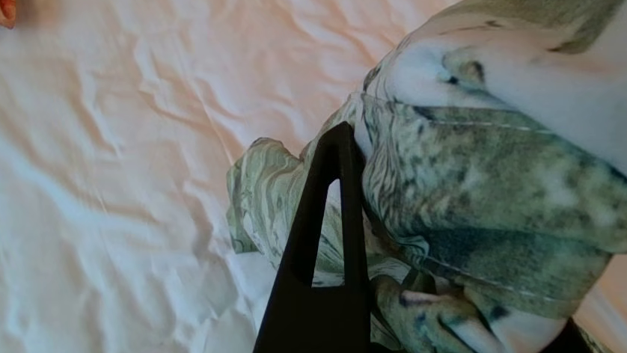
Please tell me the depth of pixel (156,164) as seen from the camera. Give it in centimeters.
52.2 centimeters.
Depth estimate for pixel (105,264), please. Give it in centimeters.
48.6 centimeters.
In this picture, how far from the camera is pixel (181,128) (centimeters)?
53.9 centimeters.
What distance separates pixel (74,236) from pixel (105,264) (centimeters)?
4.2 centimeters.
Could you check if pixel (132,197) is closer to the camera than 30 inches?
Yes.
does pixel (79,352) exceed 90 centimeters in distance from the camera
No.
